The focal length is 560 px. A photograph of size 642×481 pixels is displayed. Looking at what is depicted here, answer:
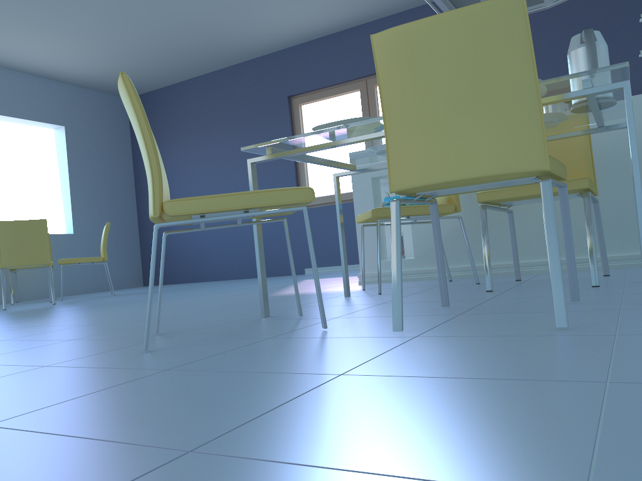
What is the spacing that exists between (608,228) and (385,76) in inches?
72.8

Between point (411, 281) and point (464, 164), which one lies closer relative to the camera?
point (464, 164)

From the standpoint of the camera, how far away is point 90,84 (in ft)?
22.0

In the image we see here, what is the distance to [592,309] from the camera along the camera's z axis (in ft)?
4.55

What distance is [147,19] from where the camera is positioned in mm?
5094

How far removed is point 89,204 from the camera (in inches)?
264

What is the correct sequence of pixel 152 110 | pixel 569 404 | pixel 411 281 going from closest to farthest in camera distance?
pixel 569 404
pixel 411 281
pixel 152 110

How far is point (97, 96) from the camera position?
22.8ft

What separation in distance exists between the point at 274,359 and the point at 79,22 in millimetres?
4970

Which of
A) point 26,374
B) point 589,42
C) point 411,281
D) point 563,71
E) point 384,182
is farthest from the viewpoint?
point 563,71

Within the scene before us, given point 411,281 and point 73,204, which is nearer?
point 411,281

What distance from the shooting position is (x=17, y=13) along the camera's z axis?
4.76 m

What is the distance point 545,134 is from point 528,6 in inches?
101

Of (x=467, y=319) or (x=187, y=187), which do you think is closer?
(x=467, y=319)

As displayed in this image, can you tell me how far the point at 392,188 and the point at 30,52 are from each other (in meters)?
5.55

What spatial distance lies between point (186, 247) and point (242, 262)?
2.91 feet

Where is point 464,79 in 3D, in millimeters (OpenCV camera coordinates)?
(314, -352, 1218)

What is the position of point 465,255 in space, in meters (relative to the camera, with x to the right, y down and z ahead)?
(0.78, 0.08, 2.99)

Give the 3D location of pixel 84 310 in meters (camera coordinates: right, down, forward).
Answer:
(-1.39, 0.41, 3.26)

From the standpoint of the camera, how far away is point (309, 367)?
99cm

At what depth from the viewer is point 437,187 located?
1315 mm

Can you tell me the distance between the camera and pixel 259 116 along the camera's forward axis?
632 centimetres

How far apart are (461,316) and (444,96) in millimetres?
581
